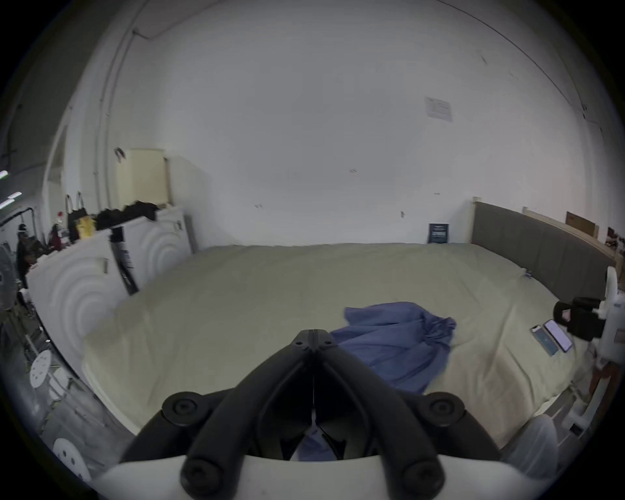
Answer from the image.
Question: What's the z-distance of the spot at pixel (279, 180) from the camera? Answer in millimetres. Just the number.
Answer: 1167

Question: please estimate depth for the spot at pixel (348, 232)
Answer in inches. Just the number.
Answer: 49.1

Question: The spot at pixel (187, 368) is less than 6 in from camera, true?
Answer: no

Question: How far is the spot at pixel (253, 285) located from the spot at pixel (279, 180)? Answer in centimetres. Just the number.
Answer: 75.8

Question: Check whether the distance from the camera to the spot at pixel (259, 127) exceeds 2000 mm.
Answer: no

